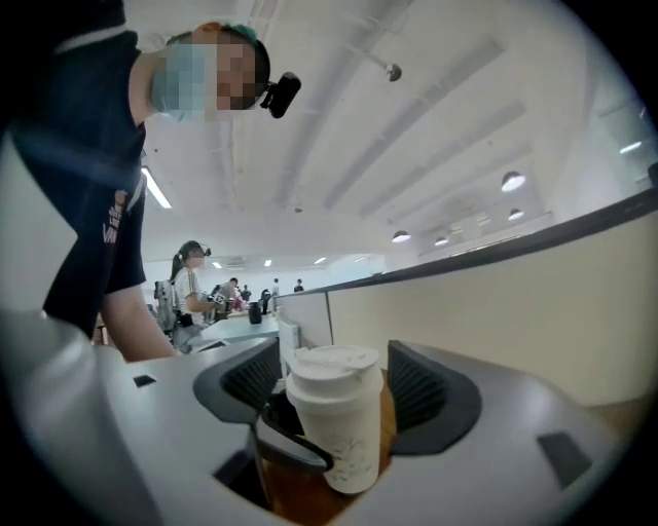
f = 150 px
Depth reading at the spot at pixel (366, 158)?
3.1 metres

Say whether the spot at pixel (215, 256) is located less than 2 metres from the camera that shot this. Write 1 for yes and 0 for no.
0

Determine whether the spot at pixel (406, 146) or the spot at pixel (322, 250) is closer to the camera.
the spot at pixel (406, 146)

the camera and the spot at pixel (447, 268) less than 0.1 metres apart? Write 1 for yes and 0 for no.
0

Report the depth value at the spot at pixel (207, 337).
0.9 metres

What's the distance to the spot at pixel (254, 220) from the camera position?
4.0 metres

What's the 3D distance the spot at pixel (215, 256) to the spot at pixel (366, 158)?
4.5 metres

